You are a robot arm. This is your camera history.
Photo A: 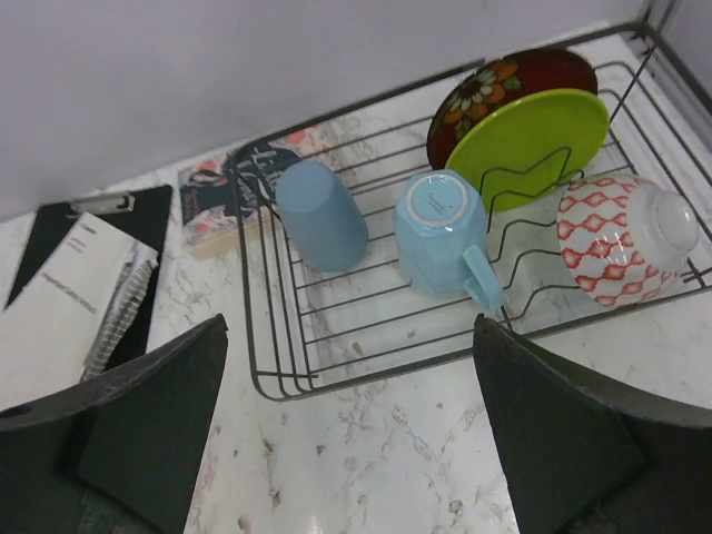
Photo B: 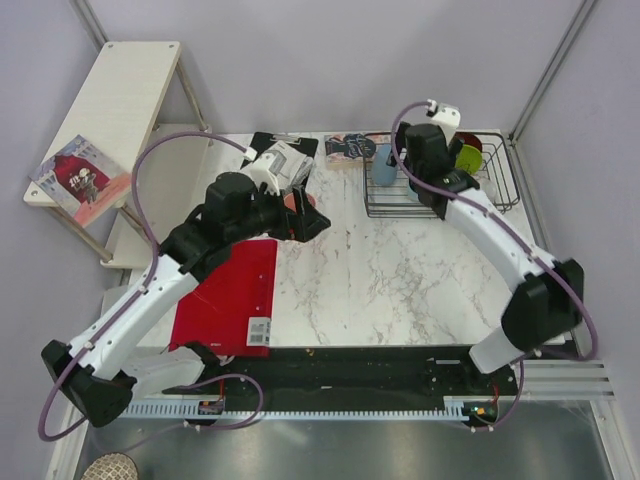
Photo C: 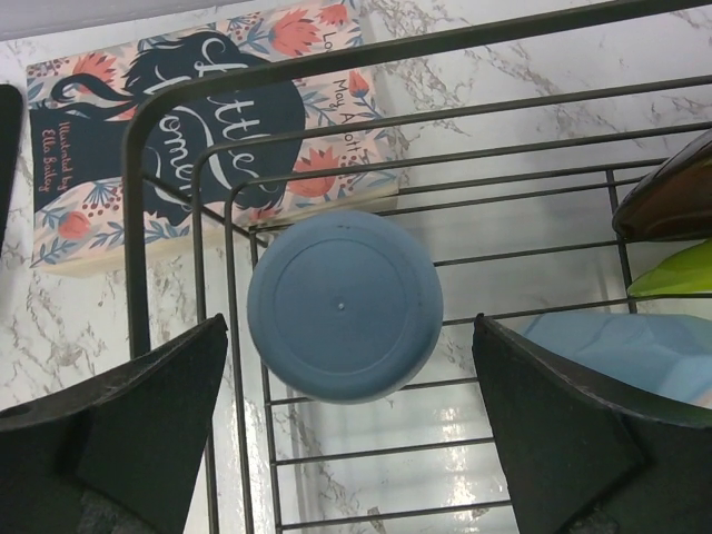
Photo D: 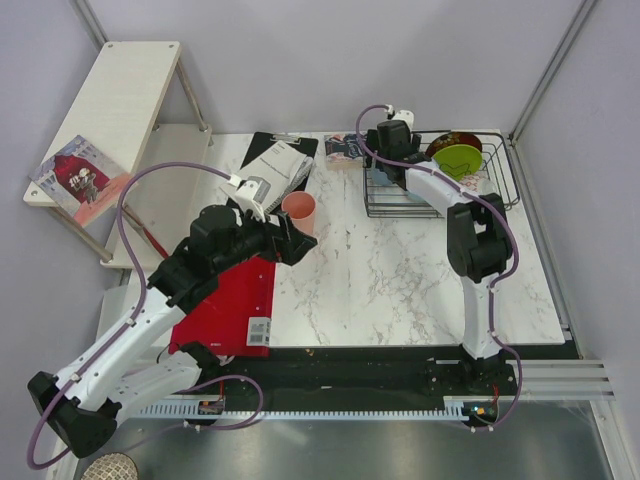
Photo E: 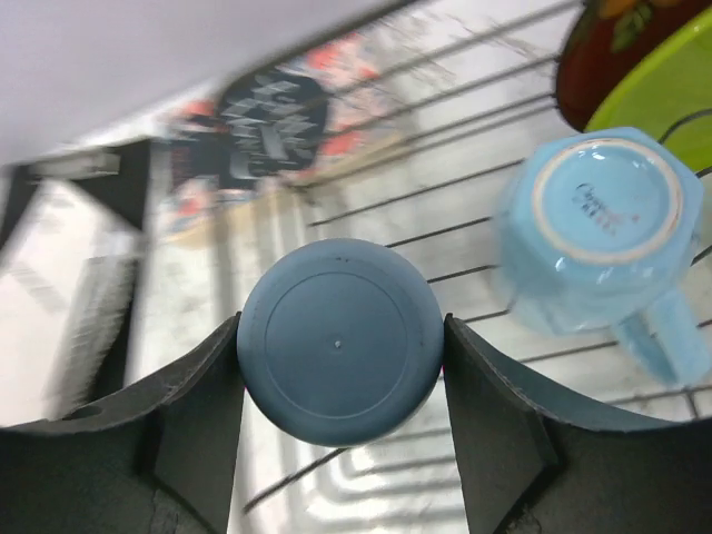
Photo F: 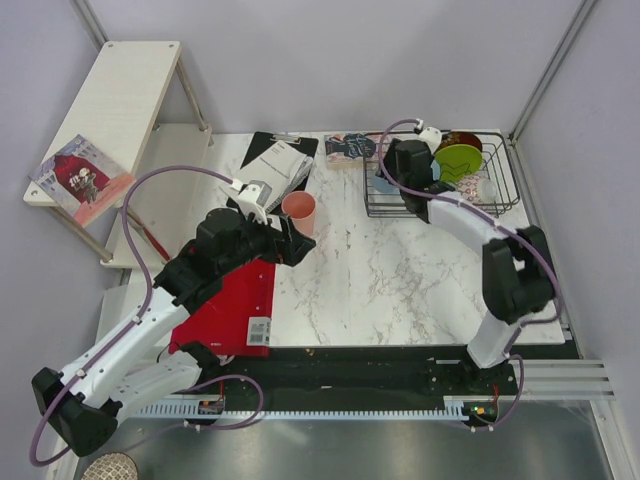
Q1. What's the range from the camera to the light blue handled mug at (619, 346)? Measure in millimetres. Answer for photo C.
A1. 133

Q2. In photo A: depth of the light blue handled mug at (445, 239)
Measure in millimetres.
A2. 327

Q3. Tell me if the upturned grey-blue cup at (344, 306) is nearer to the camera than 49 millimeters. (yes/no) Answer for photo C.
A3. No

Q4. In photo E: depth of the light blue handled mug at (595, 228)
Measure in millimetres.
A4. 152

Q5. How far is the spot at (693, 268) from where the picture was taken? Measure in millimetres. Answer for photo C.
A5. 151

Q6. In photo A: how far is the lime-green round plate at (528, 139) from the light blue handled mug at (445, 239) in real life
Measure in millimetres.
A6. 126

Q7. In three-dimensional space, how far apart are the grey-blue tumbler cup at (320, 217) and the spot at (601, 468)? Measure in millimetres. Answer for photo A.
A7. 312

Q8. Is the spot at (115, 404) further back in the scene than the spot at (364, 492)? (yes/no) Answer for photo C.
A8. No

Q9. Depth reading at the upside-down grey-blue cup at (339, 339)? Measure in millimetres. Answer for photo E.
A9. 115

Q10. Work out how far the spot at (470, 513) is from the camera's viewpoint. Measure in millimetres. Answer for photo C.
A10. 229

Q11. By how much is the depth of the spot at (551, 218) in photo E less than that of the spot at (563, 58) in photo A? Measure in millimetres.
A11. 197

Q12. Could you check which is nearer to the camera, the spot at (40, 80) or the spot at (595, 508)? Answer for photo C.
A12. spot at (595, 508)

